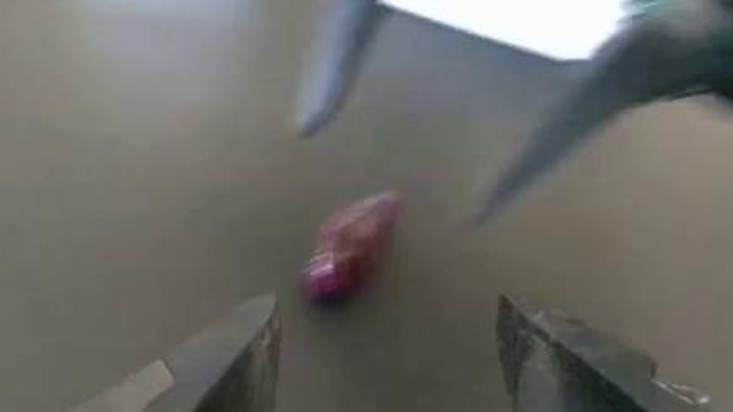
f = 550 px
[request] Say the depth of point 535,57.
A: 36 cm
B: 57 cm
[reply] A: 36 cm
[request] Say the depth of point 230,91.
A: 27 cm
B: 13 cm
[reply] A: 27 cm
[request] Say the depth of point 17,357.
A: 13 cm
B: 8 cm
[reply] A: 13 cm
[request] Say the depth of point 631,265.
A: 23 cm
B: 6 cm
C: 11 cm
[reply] A: 23 cm
